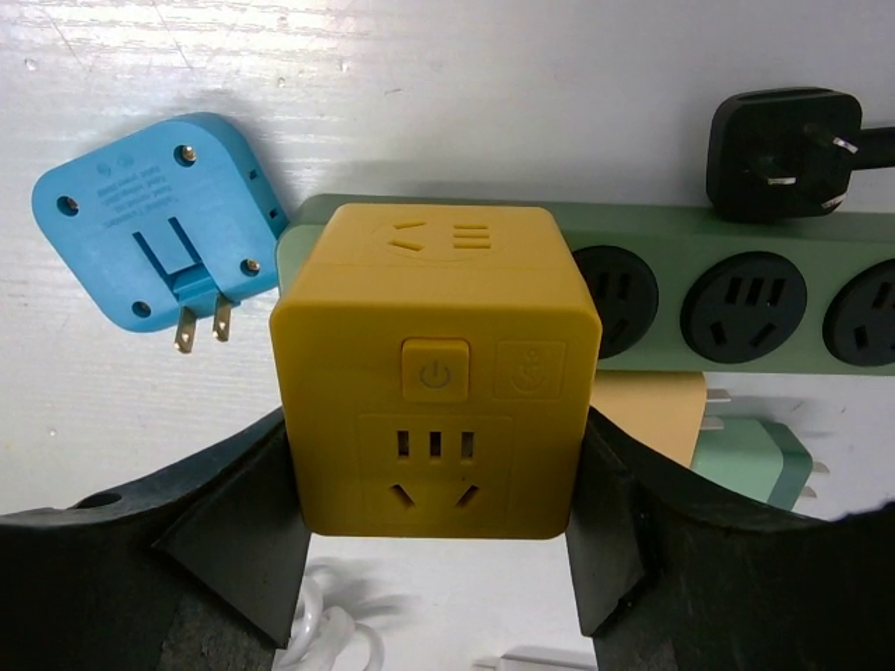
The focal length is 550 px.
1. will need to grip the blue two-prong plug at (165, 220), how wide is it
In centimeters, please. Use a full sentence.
The blue two-prong plug at (165, 220) is roughly 6.6 cm across.
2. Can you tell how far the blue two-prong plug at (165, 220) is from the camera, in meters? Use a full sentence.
The blue two-prong plug at (165, 220) has a depth from the camera of 0.160 m.
